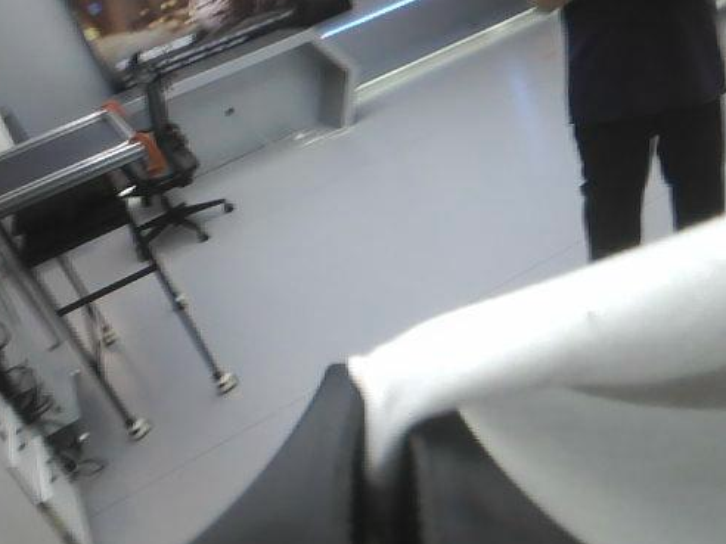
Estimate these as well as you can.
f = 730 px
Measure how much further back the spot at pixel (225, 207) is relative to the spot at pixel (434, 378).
Around 14.5 feet, I think.
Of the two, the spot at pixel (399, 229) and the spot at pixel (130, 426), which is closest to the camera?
The spot at pixel (130, 426) is nearer.
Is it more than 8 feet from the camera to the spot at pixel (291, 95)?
yes
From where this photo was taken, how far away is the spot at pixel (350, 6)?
Depth: 15.7 feet.
